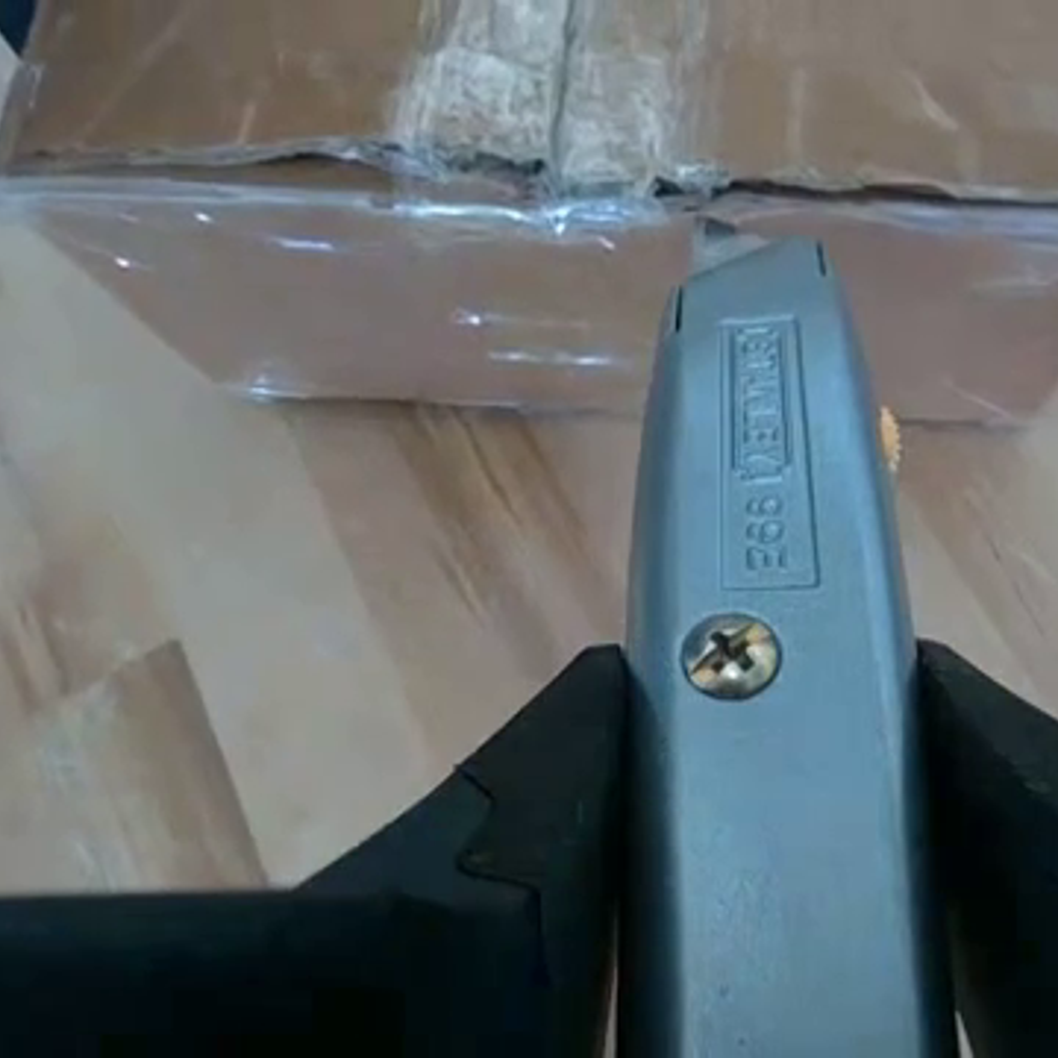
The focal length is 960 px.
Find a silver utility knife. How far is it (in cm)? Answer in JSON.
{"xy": [783, 953], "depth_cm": 7.9}
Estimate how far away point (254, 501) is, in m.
0.253
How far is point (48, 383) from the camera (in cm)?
26.9
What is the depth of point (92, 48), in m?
0.175
